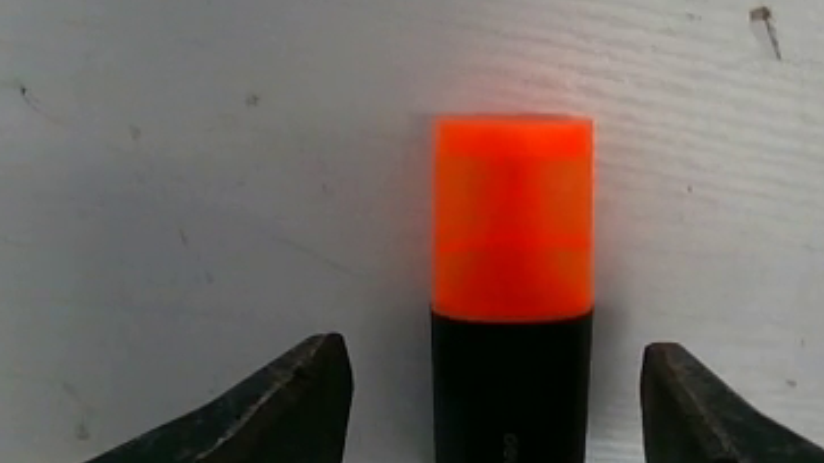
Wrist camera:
What is the distance between the camera and the orange cap? Use inches. Roughly is fine.
6 inches

